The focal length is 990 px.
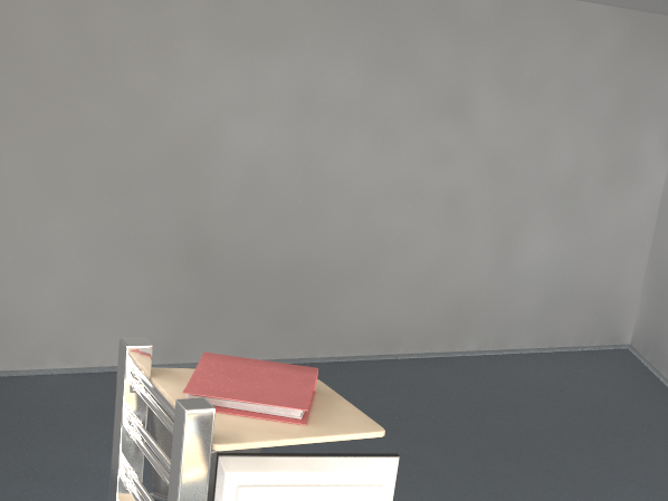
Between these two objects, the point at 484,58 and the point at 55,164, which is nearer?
the point at 55,164

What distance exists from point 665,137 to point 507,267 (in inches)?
75.8

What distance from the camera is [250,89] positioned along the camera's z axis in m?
7.03

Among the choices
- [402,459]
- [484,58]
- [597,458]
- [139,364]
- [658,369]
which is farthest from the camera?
[658,369]

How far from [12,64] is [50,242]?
1.17 m

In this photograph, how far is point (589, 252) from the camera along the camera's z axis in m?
8.89

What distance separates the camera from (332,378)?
7429 mm

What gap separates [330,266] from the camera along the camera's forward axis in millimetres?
7667

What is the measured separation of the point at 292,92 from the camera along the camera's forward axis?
23.6ft

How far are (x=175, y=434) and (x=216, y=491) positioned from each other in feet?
1.38

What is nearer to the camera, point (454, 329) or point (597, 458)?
point (597, 458)

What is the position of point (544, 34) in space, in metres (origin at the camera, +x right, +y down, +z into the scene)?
(1.68, -1.73, 8.10)

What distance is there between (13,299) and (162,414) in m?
4.45

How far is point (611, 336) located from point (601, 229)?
1084 mm

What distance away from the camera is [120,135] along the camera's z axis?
667 cm

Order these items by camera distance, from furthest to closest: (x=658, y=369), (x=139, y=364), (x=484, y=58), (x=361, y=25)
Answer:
(x=658, y=369), (x=484, y=58), (x=361, y=25), (x=139, y=364)

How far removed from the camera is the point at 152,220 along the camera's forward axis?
691 centimetres

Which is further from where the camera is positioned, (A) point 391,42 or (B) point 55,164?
(A) point 391,42

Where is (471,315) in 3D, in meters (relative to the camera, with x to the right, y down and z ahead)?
(1.17, 0.55, 8.43)

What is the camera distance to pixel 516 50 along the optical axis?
8016mm

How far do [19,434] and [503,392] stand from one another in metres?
3.68

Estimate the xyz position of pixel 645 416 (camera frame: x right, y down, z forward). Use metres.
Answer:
(2.35, 1.26, 7.46)

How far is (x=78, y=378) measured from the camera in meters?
6.77
